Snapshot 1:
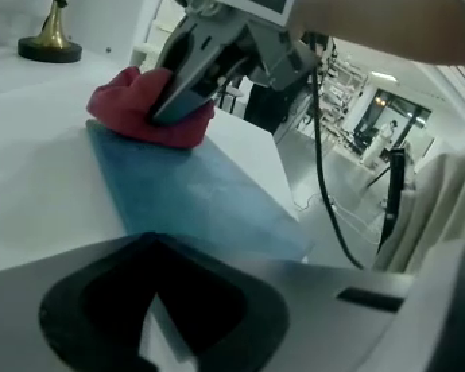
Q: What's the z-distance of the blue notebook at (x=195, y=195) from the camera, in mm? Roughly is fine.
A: 175
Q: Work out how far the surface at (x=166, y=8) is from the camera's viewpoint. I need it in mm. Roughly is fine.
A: 754
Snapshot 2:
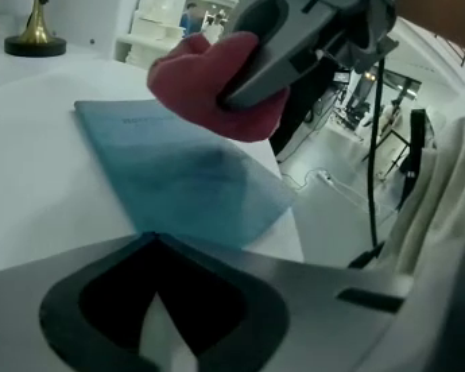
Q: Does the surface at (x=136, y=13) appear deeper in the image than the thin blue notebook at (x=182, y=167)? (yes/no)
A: Yes
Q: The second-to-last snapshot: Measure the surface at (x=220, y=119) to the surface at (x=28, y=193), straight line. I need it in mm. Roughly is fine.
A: 336
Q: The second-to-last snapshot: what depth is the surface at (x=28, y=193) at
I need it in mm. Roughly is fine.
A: 91
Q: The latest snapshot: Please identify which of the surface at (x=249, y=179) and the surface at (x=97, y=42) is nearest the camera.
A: surface at (x=249, y=179)
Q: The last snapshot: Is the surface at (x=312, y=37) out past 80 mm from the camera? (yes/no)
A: Yes
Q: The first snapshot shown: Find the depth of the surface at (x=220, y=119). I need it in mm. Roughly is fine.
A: 376
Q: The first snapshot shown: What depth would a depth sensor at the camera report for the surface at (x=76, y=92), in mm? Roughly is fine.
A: 198
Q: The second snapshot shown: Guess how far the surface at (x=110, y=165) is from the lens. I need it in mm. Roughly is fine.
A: 133
